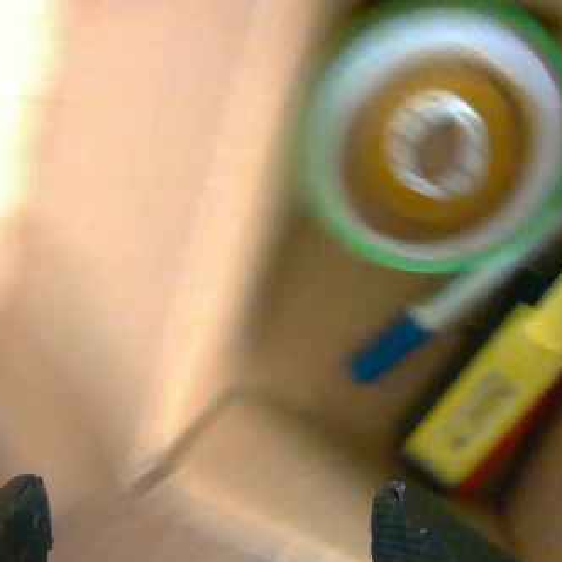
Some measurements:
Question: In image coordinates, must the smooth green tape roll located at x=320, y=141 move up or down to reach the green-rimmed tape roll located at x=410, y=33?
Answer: up

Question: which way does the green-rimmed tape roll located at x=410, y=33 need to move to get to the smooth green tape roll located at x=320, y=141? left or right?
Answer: left

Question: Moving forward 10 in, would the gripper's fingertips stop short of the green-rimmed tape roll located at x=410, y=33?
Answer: no

